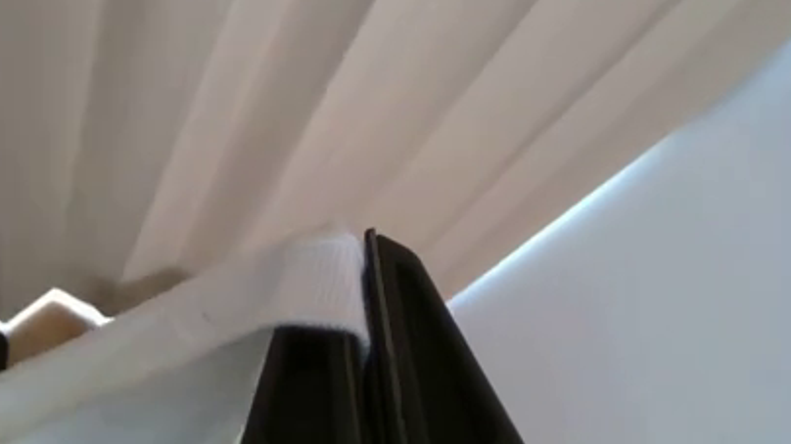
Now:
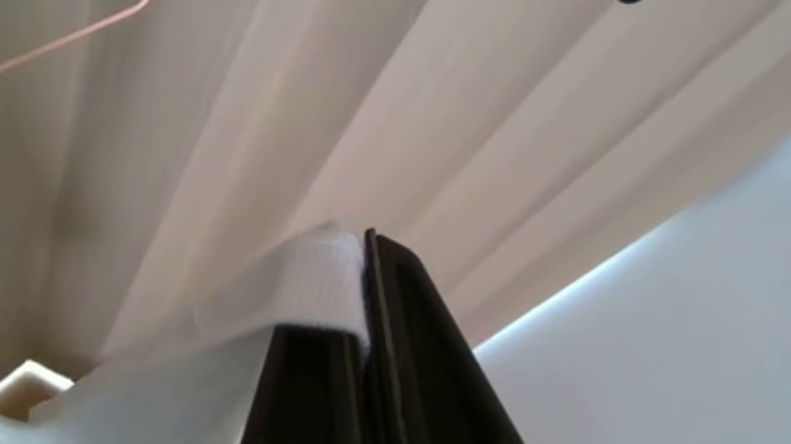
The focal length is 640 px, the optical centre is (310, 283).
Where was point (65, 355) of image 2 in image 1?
[89, 284]
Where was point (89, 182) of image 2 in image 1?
[112, 92]
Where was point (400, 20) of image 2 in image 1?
out of view
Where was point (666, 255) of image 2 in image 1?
[665, 172]
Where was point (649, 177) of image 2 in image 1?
[647, 91]
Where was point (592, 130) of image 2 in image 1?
[590, 38]
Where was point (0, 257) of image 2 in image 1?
[30, 168]
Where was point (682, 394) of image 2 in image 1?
[677, 304]
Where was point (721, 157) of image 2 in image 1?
[718, 69]
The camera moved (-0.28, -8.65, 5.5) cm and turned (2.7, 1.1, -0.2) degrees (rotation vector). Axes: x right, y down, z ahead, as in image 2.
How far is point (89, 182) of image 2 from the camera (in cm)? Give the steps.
In image 1: (112, 92)
Lens distortion: small
With the camera's turn undone = (112, 92) rotated by (-2.7, -1.1, 0.2) degrees = (102, 123)
Disparity in y = 123 − 182 = -59 px
Pixels from centre = 123 − 283 = -160 px
Depth = (focal length × move down − pixels from centre × move ahead) / disparity = (640 × (-8.65) − (-160) × 5.5) / (-59) = (-5536 − (-880)) / (-59) = -4656 / (-59) = 78.9 cm
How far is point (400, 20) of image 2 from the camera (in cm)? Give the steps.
In image 1: out of view, so can't triangulate
Depth by eye ≈ 59.4 cm
